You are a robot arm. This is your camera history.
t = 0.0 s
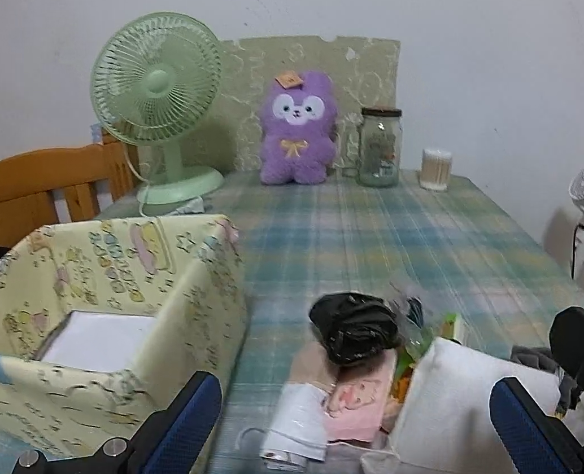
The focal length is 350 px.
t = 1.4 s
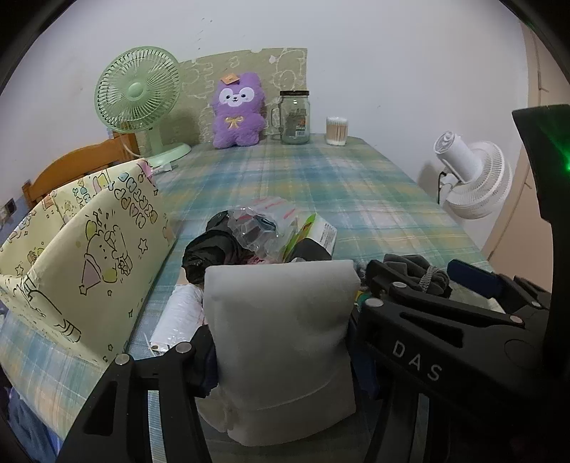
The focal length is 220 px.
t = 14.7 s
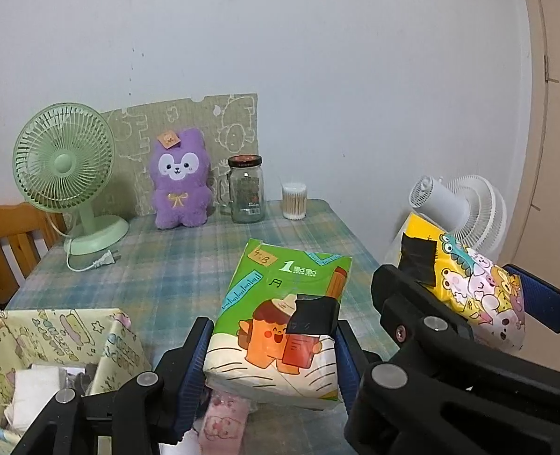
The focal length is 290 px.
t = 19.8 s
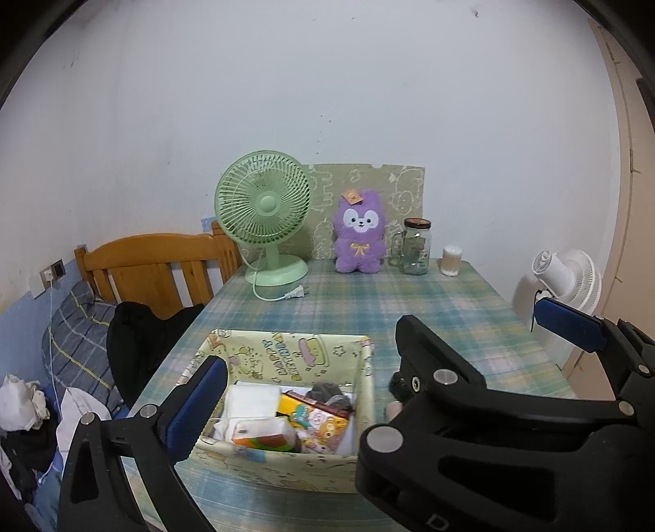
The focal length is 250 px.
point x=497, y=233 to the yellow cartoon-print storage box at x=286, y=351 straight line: 76.3 cm
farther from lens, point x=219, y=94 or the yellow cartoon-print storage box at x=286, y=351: point x=219, y=94
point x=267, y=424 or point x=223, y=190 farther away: point x=223, y=190
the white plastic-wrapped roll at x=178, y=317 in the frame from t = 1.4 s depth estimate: 12.8 cm
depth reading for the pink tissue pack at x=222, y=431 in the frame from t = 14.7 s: 21.1 cm
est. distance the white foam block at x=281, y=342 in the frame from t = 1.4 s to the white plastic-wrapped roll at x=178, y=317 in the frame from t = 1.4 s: 8.5 cm
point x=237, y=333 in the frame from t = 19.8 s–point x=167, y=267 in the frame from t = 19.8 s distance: 69.1 cm
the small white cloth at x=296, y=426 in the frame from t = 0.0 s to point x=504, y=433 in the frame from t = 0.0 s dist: 11.9 cm
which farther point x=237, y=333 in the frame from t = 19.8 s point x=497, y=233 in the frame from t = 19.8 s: point x=497, y=233 in the frame from t = 19.8 s
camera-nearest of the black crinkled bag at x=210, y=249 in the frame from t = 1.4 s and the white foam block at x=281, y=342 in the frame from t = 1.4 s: the white foam block
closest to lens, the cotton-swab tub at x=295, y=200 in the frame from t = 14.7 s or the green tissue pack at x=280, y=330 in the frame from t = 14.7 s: the green tissue pack
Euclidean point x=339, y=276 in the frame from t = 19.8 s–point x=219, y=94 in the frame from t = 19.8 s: 65.5 cm
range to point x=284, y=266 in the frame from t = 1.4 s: 8.9 cm
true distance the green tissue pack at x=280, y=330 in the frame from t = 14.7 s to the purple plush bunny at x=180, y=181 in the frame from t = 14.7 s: 54.2 cm
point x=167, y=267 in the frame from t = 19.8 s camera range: 77.5 cm
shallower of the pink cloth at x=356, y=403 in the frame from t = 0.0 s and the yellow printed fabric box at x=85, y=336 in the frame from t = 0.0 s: the pink cloth
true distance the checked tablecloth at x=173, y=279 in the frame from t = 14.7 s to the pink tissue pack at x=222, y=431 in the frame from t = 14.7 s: 28.2 cm
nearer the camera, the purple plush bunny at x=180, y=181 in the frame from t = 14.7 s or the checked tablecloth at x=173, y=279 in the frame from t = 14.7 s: the checked tablecloth
